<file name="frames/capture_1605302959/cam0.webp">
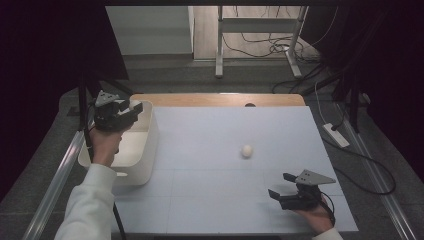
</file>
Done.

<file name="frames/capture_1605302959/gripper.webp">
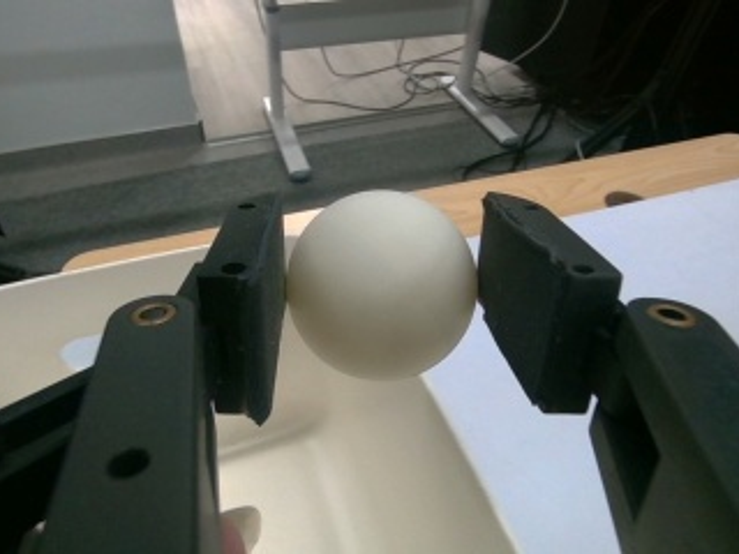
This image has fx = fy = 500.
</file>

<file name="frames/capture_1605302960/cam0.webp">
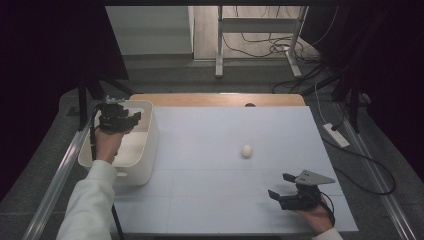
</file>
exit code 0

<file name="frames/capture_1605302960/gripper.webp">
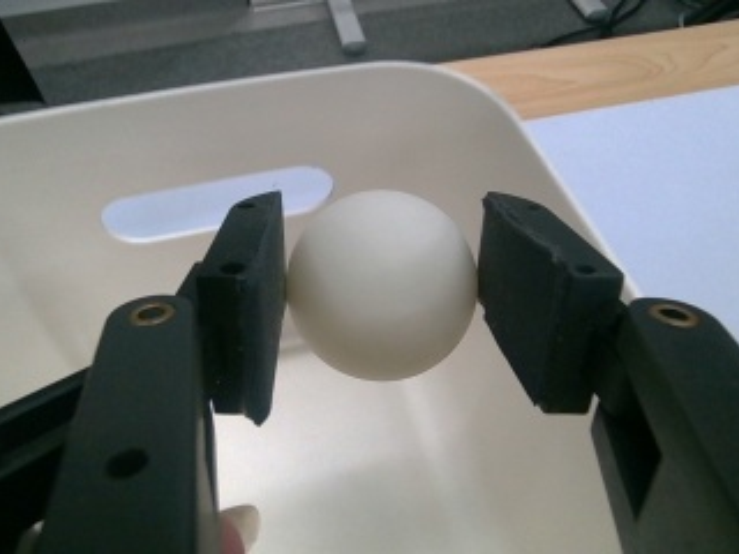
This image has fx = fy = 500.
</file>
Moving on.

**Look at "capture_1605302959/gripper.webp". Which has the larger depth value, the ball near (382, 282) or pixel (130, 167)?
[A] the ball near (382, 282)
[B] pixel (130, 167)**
B

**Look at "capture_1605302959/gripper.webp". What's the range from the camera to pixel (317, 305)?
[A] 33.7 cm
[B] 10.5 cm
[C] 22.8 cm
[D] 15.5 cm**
B

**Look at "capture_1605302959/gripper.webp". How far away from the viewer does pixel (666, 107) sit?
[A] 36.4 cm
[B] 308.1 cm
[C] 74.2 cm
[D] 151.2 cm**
D

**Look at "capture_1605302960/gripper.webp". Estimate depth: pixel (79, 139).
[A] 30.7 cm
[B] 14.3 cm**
B

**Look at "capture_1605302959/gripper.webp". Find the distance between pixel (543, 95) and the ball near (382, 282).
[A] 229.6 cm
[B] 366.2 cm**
A

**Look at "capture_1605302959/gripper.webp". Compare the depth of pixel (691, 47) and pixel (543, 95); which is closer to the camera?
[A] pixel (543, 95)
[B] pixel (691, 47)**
B

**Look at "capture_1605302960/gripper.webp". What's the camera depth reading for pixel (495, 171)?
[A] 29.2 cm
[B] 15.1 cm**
B

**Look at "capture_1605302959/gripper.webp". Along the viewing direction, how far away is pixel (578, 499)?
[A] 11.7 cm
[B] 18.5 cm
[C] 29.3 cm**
C

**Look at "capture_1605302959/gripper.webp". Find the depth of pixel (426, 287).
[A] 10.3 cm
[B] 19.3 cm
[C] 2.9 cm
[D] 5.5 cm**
A

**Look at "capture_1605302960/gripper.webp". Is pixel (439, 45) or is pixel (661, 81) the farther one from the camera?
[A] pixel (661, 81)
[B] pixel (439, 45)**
B

